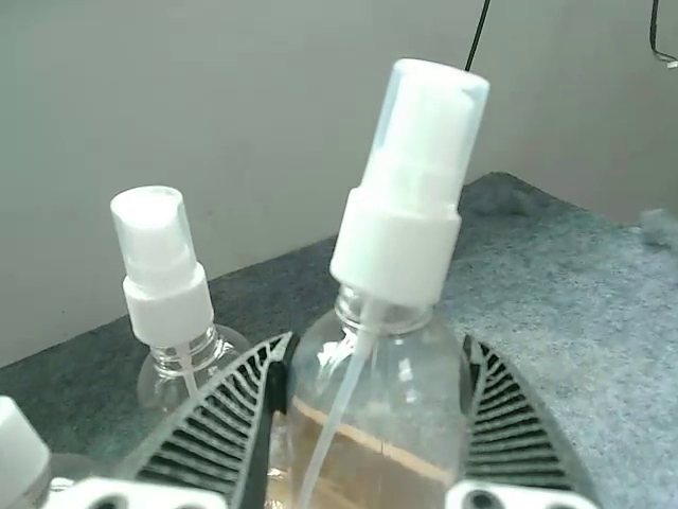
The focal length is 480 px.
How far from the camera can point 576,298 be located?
299 mm

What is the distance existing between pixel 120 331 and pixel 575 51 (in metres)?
0.477

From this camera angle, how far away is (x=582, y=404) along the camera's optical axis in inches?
9.16

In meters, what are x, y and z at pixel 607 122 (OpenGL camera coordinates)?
(0.288, 0.149, -0.539)

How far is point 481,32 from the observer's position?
397 mm

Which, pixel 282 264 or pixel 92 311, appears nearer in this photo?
pixel 92 311

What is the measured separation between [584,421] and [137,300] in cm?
20.3

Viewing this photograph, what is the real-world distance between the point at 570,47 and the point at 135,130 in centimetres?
40.4

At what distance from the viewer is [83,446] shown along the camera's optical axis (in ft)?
0.820

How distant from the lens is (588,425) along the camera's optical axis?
0.729 ft

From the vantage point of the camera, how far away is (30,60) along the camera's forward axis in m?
0.263

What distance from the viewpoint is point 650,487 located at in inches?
7.62

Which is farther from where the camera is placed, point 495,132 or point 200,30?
point 495,132

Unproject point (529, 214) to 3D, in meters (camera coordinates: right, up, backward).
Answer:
(0.147, 0.033, -0.395)

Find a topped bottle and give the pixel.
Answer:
[392, 407]

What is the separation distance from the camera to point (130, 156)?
30.8 centimetres

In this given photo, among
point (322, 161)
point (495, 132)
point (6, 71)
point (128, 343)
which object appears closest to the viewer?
point (6, 71)

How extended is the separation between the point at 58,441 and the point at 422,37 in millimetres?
367
